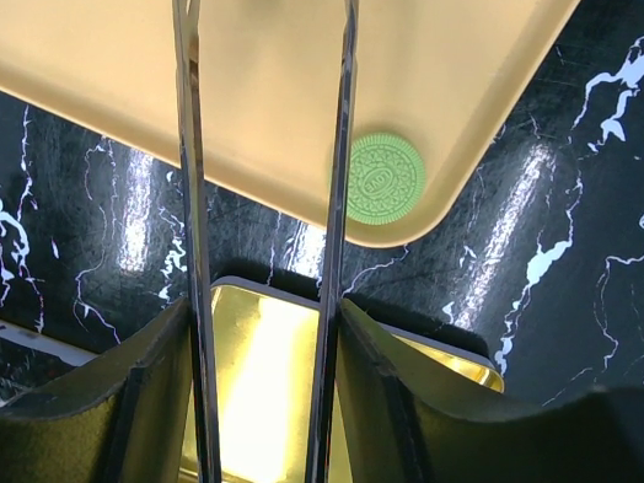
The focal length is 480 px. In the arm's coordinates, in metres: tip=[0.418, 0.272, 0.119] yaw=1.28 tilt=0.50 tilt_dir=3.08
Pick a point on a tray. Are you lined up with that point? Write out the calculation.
Tray: at (54, 31)
Going straight down, the gripper lands at: (288, 213)
Error right in the image ~ -0.111 m
Error up in the image ~ 0.084 m
Image right, in the arm's axes = (cos(yaw), sin(yaw)) = (cos(1.28), sin(1.28)) = (0.287, 0.958)
Image up, in the arm's axes = (-sin(yaw), cos(yaw)) = (-0.958, 0.287)
Move = error right * image right + error up * image up = -0.111 * (0.287, 0.958) + 0.084 * (-0.958, 0.287) = (-0.112, -0.082) m
Target = tip + move = (0.418, 0.272) + (-0.112, -0.082) = (0.306, 0.190) m
Length of the move = sqrt((-0.112)**2 + (-0.082)**2) = 0.139 m
Lined up (within 0.02 m)? 0.139 >= 0.02, so no
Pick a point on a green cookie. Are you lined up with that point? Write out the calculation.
Green cookie: at (384, 177)
Going straight down, the gripper lands at: (288, 213)
Error right in the image ~ 0.045 m
Error up in the image ~ 0.019 m
Image right, in the arm's axes = (cos(yaw), sin(yaw)) = (cos(1.28), sin(1.28)) = (0.287, 0.958)
Image up, in the arm's axes = (-sin(yaw), cos(yaw)) = (-0.958, 0.287)
Move = error right * image right + error up * image up = 0.045 * (0.287, 0.958) + 0.019 * (-0.958, 0.287) = (-0.005, 0.049) m
Target = tip + move = (0.418, 0.272) + (-0.005, 0.049) = (0.413, 0.321) m
Length of the move = sqrt((-0.005)**2 + 0.049**2) = 0.049 m
Lined up (within 0.02 m)? 0.049 >= 0.02, so no
